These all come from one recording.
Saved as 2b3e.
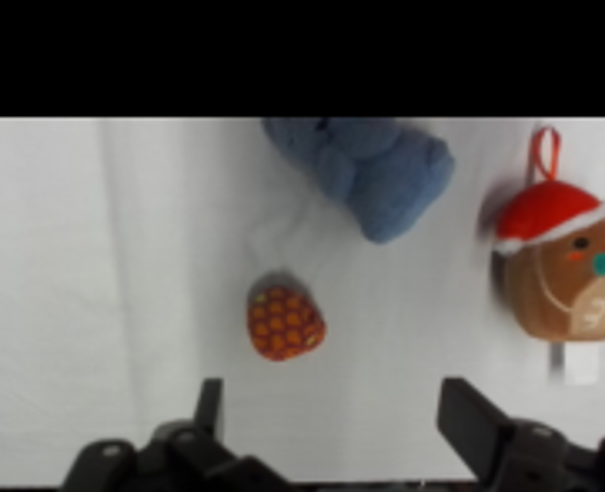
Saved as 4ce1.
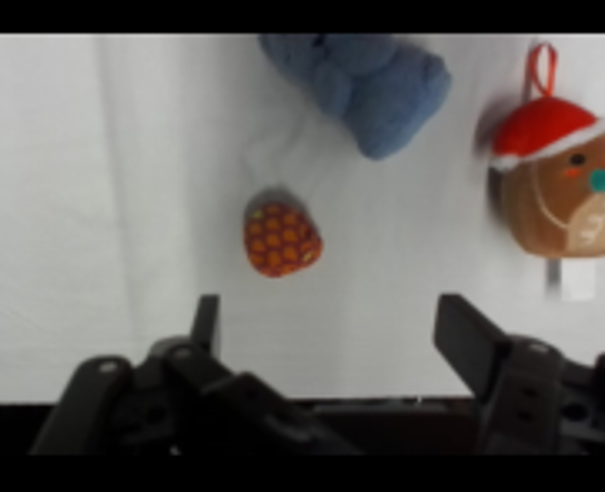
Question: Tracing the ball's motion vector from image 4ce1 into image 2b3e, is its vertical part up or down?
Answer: down

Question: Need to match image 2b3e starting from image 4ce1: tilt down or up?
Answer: up

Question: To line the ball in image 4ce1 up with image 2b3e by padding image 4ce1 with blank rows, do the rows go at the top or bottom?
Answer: top

